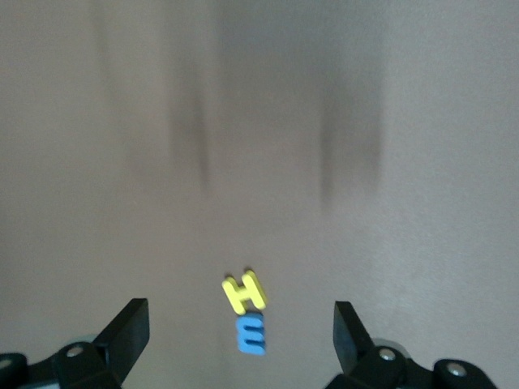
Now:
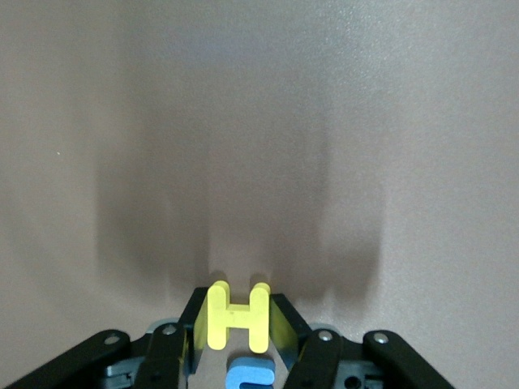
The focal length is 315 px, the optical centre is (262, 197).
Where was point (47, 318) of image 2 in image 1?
[140, 290]
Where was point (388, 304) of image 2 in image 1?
[322, 285]
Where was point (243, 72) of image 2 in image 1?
[229, 155]
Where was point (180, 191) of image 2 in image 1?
[201, 222]
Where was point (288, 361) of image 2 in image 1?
on the gripper
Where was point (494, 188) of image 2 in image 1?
[379, 220]
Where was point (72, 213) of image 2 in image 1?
[145, 234]
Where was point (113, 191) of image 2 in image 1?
[166, 222]
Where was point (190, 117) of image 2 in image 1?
[202, 181]
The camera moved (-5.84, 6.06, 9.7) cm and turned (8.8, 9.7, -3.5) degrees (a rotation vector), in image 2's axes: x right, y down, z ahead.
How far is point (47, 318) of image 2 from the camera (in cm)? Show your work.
In image 1: (140, 290)
Lens distortion: small
With the camera's turn undone = (140, 290) rotated by (-8.8, -9.7, 3.5) degrees = (55, 346)
Disparity in y = 346 - 318 = 28 px
Pixels from centre = 346 - 197 = 149 px
Depth = (focal length × move down - pixels from centre × move ahead) / disparity = (315 × 6.06 - 149 × 9.7) / 28 = (1908.9 - 1445.3) / 28 = 463.6 / 28 = 16.6 cm
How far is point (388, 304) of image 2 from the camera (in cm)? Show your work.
In image 1: (322, 285)
Lens distortion: small
With the camera's turn undone = (322, 285) rotated by (-8.8, -9.7, 3.5) degrees = (263, 340)
Disparity in x = 263 - 388 = -125 px
Pixels from centre = 263 - 262 = 1 px
Depth = (focal length × move right - pixels from centre × move ahead) / disparity = (315 × (-5.84) - 1 × 9.7) / (-125) = (-1839.6 - 9.7) / (-125) = -1849.3 / (-125) = 14.8 cm
